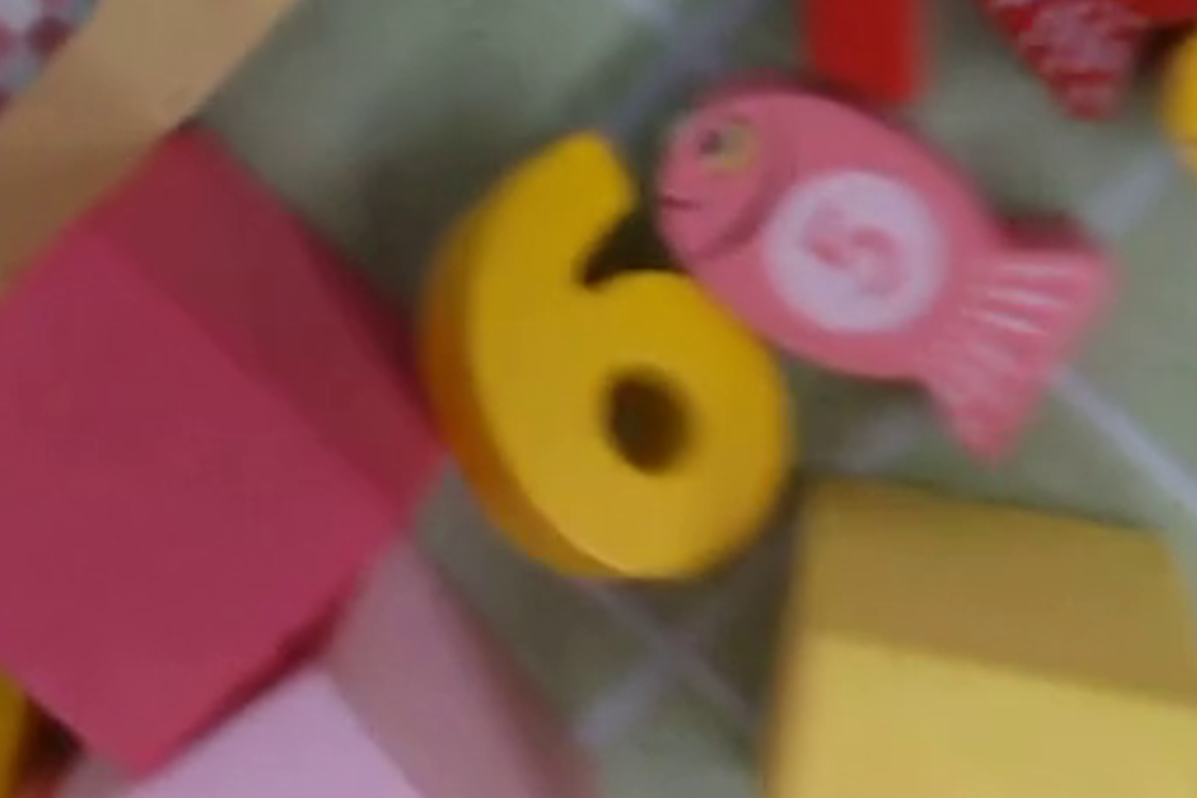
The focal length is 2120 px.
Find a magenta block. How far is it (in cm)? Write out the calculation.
Location: (173, 442)
Endpoints: (2, 306), (331, 615)
Span in pixels = √((331 - 2)² + (615 - 306)²) = 451 px
True span ≈ 3.7 cm
Depth = focal length × true span / span in pixels = 2120 × 3.7 / 451 = 17.4 cm
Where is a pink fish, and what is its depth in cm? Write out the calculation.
Location: (813, 215)
Endpoints: (668, 140), (1058, 360)
Span in pixels = √((1058 - 668)² + (360 - 140)²) = 448 px
True span ≈ 4.0 cm
Depth = focal length × true span / span in pixels = 2120 × 4.0 / 448 = 18.9 cm
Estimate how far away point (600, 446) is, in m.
0.19
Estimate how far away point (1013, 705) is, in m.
0.17
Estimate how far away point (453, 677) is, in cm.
20.1
